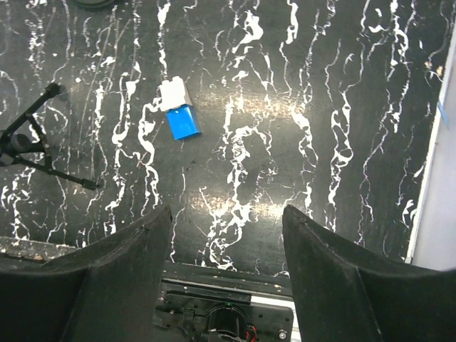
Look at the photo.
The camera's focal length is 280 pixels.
For the fingertips to be even with the tripod, the arm must advance 0.160 m.
To line the gripper up with the tripod, it needs to move 0.255 m left.
